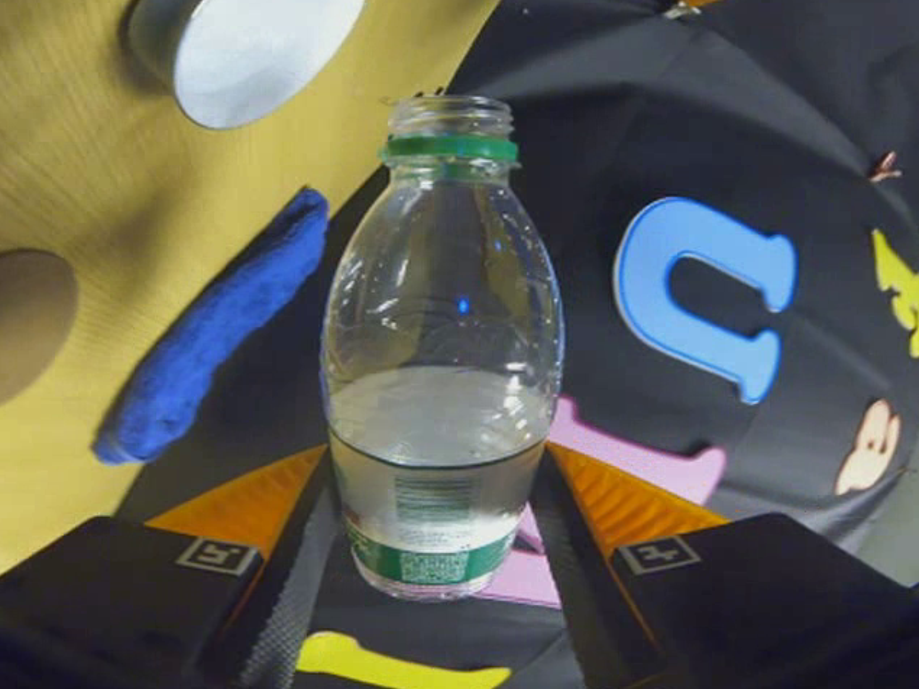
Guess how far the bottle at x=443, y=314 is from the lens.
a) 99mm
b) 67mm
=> a
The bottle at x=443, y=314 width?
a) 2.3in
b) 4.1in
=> a
